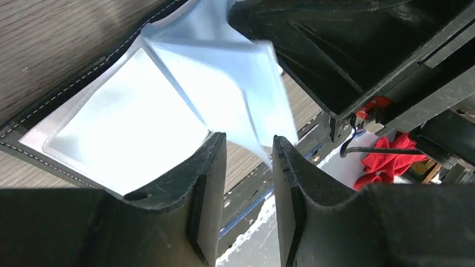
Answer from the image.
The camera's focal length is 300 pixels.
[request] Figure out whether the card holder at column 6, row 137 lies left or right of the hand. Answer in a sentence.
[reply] For the card holder at column 6, row 137, it's left.
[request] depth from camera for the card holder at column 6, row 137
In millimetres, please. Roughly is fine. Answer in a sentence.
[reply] I'd estimate 130mm.
